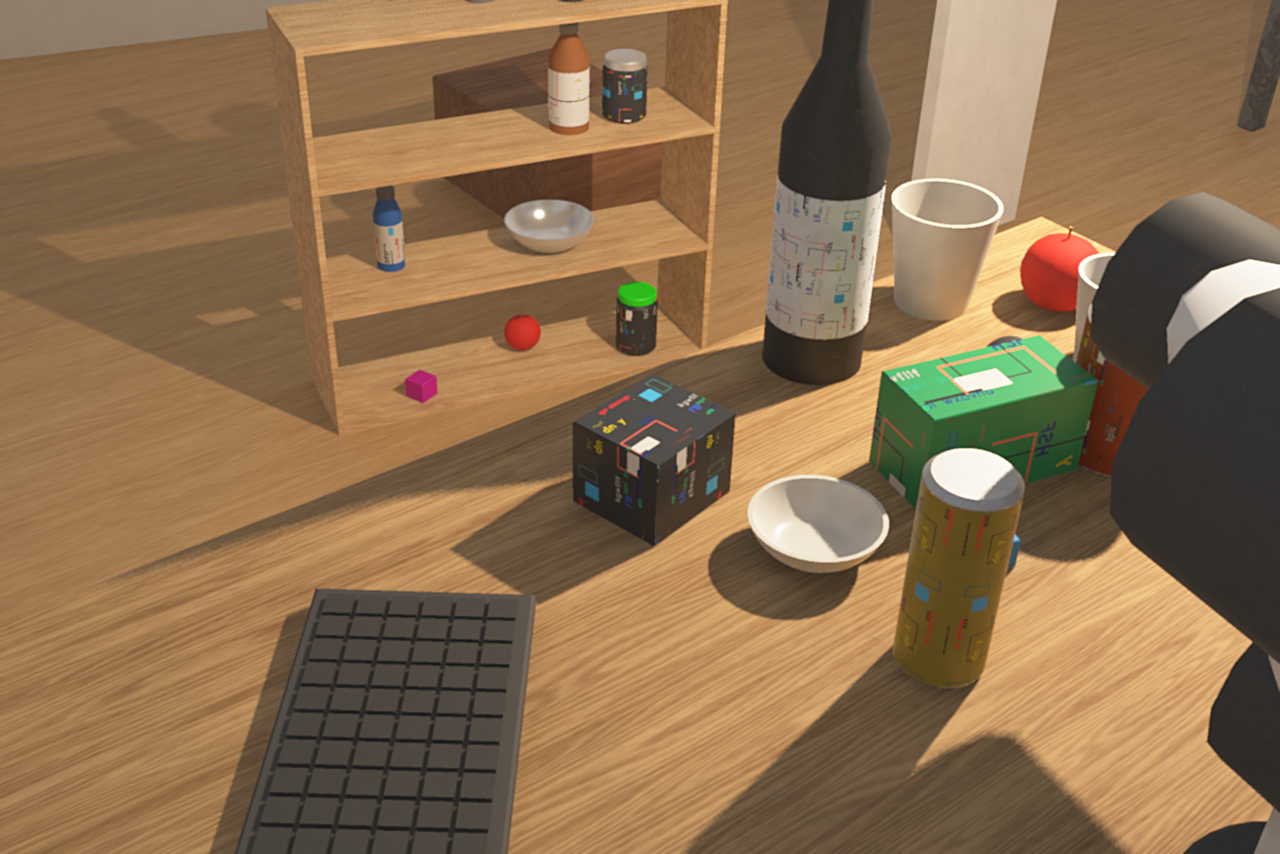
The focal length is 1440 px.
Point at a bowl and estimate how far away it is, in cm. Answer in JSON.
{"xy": [817, 522], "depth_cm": 92.5}
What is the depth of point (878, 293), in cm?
118.5
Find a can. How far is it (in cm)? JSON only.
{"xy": [956, 566], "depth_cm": 75.6}
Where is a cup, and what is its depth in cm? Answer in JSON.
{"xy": [939, 250], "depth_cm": 110.5}
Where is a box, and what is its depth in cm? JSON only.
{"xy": [652, 458], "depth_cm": 87.6}
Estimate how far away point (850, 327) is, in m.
1.046
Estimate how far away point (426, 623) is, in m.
0.819
